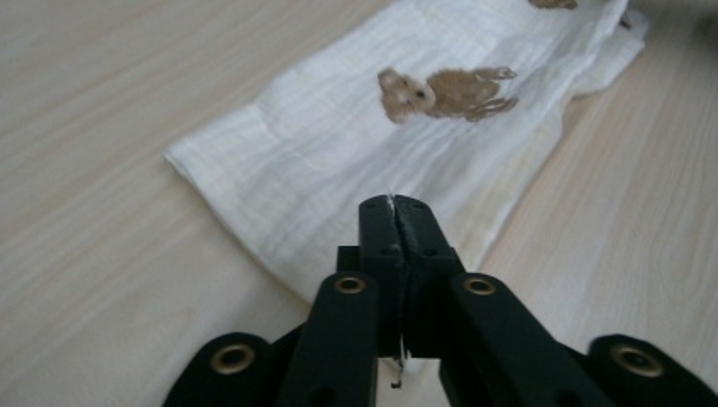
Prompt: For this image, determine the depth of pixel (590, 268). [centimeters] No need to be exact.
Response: 17cm

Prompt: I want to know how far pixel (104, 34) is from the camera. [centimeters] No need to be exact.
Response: 22cm

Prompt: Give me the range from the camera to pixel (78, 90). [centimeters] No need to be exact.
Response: 20cm

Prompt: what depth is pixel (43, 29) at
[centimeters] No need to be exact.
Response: 22cm

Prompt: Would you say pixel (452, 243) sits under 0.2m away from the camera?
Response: Yes

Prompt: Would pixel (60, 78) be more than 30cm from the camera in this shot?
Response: No

